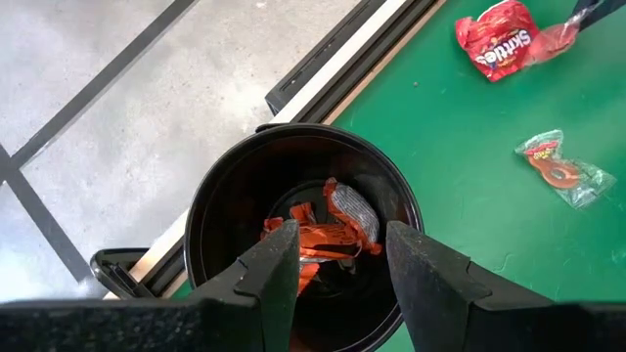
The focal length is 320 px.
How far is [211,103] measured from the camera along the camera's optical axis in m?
1.259

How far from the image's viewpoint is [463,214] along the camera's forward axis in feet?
0.957

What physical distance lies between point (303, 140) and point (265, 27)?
4.065 feet

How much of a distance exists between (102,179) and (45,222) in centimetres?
28.8

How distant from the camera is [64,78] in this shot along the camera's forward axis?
1376 millimetres

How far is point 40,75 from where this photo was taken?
1394mm

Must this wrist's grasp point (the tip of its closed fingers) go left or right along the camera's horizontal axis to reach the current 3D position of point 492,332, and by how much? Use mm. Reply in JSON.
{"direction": "right", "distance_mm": 20}

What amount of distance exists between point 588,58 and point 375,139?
0.715 ft

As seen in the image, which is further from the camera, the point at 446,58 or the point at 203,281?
the point at 446,58

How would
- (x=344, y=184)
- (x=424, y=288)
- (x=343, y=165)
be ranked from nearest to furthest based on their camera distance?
(x=424, y=288) < (x=343, y=165) < (x=344, y=184)

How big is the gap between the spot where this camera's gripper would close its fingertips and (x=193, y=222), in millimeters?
128

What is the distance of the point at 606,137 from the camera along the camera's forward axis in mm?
287

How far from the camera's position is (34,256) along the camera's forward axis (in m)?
1.241

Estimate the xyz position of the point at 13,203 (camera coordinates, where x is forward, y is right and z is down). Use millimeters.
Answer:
(1295, -1250, 103)

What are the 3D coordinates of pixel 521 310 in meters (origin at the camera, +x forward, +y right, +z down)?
(0.047, 0.031, 0.020)

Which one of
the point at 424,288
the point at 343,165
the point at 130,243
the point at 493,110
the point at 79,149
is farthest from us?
the point at 79,149

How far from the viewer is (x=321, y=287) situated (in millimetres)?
288

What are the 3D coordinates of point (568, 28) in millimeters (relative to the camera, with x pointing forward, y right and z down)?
(287, 232, -138)

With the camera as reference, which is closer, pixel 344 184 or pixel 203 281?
pixel 203 281

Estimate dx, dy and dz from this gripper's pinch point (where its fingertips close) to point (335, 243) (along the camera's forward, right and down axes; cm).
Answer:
(14.8, 0.6, 3.4)

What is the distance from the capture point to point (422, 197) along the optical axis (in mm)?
299

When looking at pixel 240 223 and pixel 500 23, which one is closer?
pixel 240 223

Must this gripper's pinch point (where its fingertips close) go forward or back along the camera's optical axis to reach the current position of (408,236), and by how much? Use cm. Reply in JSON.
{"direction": "back", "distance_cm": 1.8}

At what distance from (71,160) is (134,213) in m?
0.379

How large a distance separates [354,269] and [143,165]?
3.967 ft

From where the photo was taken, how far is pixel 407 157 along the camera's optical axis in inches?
12.10

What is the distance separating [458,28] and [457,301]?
1.083 feet
